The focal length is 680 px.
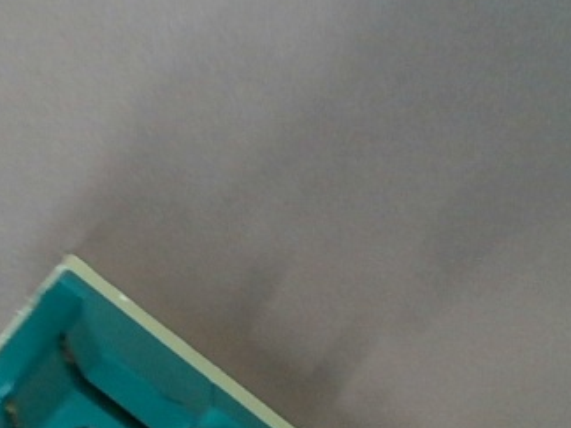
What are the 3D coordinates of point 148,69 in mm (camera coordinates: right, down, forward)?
(-39, -42, 191)

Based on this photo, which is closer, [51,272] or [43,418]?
[43,418]

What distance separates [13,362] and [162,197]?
0.062m

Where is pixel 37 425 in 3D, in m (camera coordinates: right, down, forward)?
(-0.059, 0.051, 0.156)

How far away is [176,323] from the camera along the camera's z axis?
0.203 metres

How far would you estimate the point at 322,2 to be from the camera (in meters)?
0.196

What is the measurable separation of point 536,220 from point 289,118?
0.082 meters

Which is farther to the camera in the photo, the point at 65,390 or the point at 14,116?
the point at 14,116

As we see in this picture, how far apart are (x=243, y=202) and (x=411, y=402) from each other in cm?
8.3

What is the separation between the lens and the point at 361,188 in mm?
206

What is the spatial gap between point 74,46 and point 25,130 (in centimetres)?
2.8

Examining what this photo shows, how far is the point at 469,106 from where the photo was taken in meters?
0.208

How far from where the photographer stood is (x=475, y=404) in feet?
0.731

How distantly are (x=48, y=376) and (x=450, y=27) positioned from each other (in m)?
0.148

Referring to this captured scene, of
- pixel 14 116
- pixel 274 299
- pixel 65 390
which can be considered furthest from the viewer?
pixel 274 299

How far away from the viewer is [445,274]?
21.5 centimetres

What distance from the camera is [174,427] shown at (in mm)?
161

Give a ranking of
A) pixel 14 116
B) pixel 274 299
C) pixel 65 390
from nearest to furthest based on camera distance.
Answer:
pixel 65 390 → pixel 14 116 → pixel 274 299

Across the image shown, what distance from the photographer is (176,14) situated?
19.0 cm

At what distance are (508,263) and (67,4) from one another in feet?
0.498

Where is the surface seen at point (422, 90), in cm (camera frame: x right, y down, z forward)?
(3.9, -3.6, 20.5)

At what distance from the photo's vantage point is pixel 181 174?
0.197m
